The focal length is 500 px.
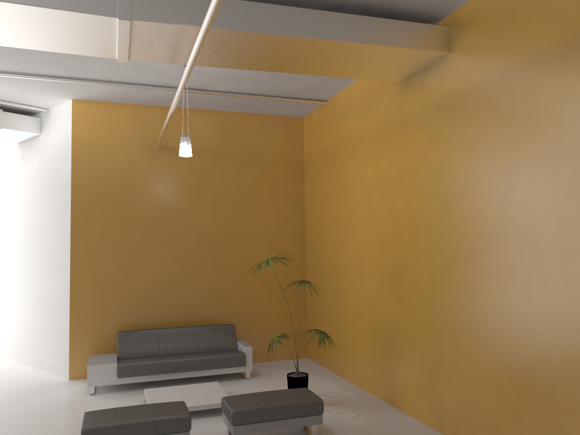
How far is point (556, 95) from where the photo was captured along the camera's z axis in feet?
13.3

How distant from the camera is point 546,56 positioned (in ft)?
13.6

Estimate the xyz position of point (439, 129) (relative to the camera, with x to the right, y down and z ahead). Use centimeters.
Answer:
(164, -97, 552)

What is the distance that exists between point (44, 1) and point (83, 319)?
5.38 meters

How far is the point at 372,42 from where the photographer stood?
5062 mm

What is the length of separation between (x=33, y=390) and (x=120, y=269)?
2.14 m

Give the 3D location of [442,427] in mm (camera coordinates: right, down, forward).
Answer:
(1649, 2276, 5447)

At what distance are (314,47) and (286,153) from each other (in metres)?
4.32

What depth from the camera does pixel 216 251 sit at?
882 centimetres

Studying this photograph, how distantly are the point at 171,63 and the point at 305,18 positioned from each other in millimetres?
1530

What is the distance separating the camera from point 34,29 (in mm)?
4485

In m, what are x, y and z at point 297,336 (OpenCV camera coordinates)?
(0.13, 2.18, 9.21)

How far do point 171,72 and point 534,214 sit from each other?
199 inches

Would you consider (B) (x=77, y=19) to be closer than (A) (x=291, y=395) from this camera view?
Yes

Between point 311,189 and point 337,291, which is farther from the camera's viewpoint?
point 311,189

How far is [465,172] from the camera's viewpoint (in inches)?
201

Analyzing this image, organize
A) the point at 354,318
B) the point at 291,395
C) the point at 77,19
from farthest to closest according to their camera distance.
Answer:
the point at 354,318 → the point at 291,395 → the point at 77,19

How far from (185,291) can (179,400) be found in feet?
8.35

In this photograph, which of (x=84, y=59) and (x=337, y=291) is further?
(x=337, y=291)

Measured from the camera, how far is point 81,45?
15.9ft

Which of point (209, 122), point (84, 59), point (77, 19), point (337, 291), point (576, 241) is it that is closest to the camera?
point (576, 241)

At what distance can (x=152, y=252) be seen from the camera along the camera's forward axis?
846 cm

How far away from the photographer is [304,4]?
508 centimetres
